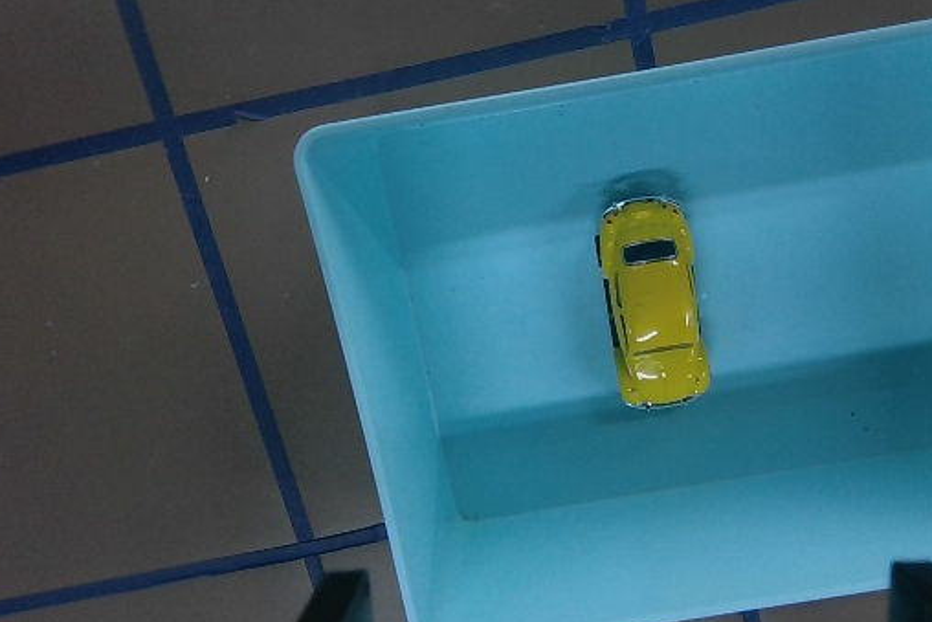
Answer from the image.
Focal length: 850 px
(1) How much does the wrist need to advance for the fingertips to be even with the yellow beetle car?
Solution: 26.0 cm
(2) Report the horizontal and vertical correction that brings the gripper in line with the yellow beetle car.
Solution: right 2.8 cm and up 5.3 cm
